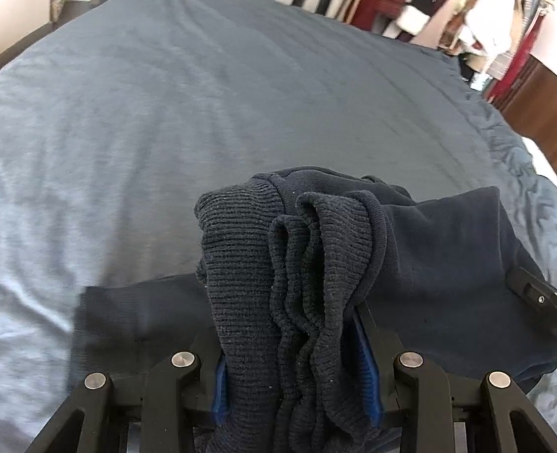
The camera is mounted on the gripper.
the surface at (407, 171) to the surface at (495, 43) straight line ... 123 centimeters
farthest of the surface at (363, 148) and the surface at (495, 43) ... The surface at (495, 43)
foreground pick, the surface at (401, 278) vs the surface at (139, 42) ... The surface at (401, 278)
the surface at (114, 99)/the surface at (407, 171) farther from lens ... The surface at (407, 171)
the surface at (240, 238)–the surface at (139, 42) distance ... 67 centimeters
